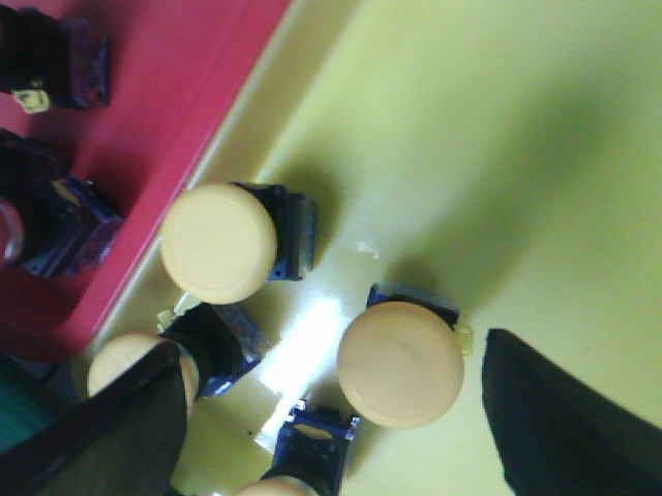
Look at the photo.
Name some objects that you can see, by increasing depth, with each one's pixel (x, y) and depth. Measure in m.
beige push button: [219, 244], 0.159 m
beige push button: [400, 365], 0.165 m
beige push button: [121, 352], 0.170 m
yellow plastic bin: [501, 160], 0.213 m
red plastic bin: [178, 67], 0.238 m

